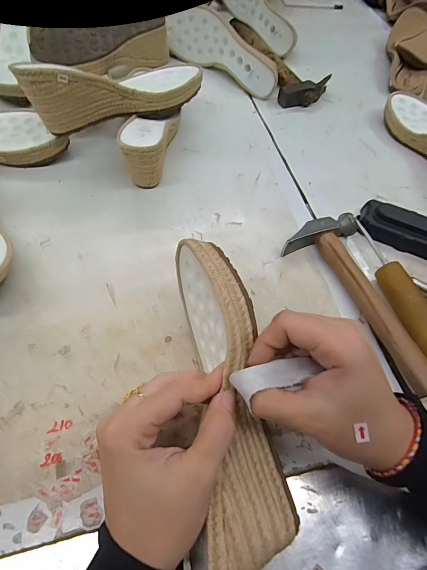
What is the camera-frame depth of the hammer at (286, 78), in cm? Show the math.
Edges: (230, 23), (329, 80)
Physical size across the line of sight ≈ 21.0 cm
Apparent size = √((329 − 230)² + (80 − 23)²) = 114 px
Focal length ≈ 320 px
Distance from the camera = focal length × physical size ÷ apparent size = 320 × 21.0 ÷ 114 = 58.9 cm
